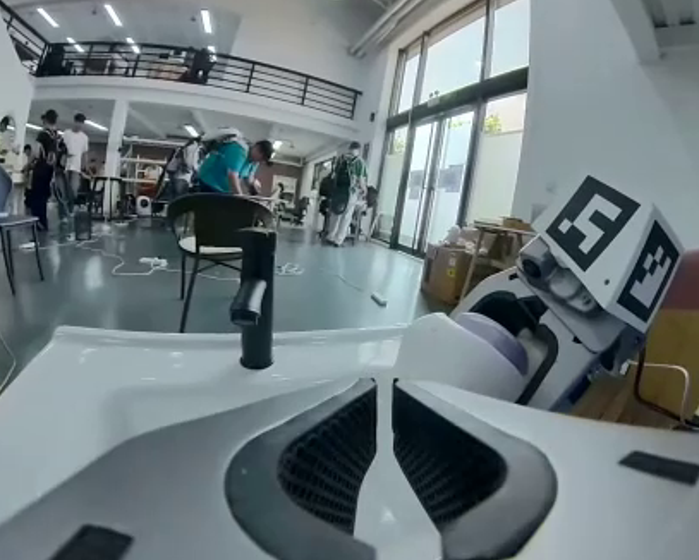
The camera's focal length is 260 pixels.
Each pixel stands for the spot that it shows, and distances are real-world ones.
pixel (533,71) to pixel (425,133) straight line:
2.17 m
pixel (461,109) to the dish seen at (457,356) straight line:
4.12 m
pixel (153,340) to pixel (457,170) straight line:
3.80 m
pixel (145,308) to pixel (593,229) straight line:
1.80 m
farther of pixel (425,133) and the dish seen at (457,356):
Pixel (425,133)
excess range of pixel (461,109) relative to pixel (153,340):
2.72 m
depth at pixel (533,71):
1.76 m
